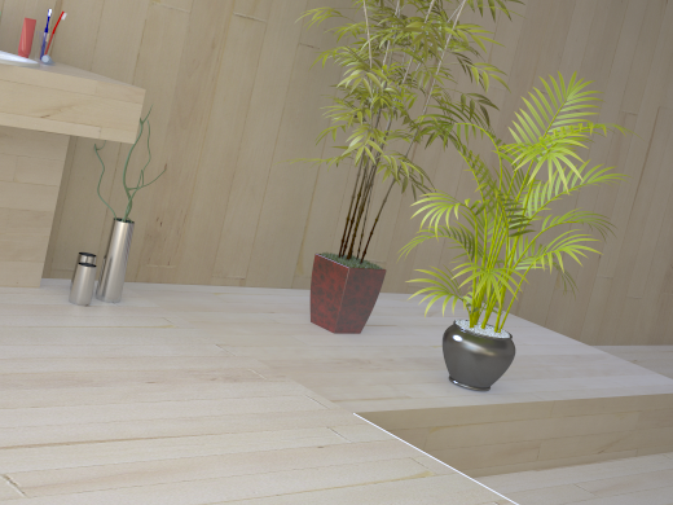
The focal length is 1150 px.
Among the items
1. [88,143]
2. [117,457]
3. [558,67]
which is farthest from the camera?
[558,67]

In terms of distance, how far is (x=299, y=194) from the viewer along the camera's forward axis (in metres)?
4.87

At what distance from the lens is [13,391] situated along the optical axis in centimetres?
293

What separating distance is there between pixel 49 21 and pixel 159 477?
1921mm

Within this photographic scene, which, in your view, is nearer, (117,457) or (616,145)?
(117,457)

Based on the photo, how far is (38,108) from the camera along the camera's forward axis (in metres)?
3.38

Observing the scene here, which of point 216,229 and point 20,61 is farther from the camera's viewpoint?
point 216,229

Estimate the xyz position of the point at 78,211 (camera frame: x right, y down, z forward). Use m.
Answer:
(-0.94, -0.15, 4.18)

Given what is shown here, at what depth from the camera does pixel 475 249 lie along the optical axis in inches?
155

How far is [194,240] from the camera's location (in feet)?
15.0

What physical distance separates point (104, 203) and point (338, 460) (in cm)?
169

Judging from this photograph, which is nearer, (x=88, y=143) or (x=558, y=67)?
(x=88, y=143)

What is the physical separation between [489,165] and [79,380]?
300cm

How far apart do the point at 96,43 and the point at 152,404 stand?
60.4 inches

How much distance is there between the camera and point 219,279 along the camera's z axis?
15.4 ft

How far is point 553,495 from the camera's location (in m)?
3.92

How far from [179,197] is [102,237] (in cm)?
35

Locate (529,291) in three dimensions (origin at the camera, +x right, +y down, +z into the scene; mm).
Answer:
(1038, 211, 6147)

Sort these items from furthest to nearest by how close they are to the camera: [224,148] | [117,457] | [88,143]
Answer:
1. [224,148]
2. [88,143]
3. [117,457]

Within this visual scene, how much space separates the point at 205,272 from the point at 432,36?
1355 mm

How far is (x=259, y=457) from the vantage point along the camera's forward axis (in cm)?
287

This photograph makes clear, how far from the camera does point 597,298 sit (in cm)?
660

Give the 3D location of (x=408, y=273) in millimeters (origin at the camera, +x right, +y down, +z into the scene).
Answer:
(342, 101, 5461)
